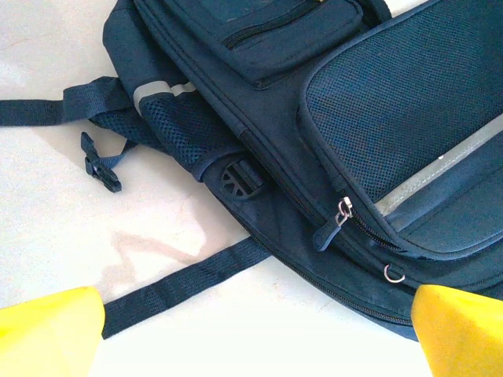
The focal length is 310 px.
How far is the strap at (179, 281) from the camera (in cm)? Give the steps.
Actual size ≈ 2.4 cm
Opposite edges: (175, 272), (188, 298)
Apparent size = √((188 − 175)² + (298 − 272)²) = 29 px
Distance from the camera = focal length × actual size / apparent size = 310 × 2.4 / 29 = 25.7 cm
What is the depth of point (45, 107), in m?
0.28
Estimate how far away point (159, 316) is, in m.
0.25
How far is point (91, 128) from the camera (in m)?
0.28
